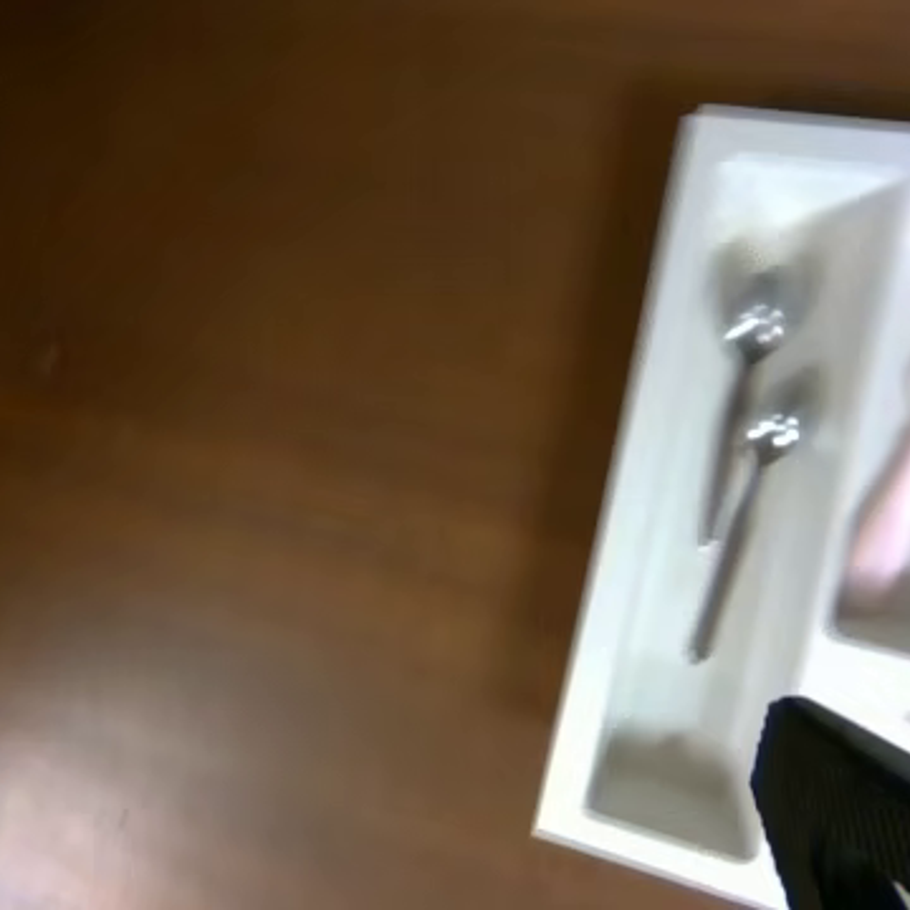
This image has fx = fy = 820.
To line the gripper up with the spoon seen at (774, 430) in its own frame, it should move 19 centimeters to the right and 9 centimeters down.
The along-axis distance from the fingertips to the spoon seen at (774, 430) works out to 28 centimeters.
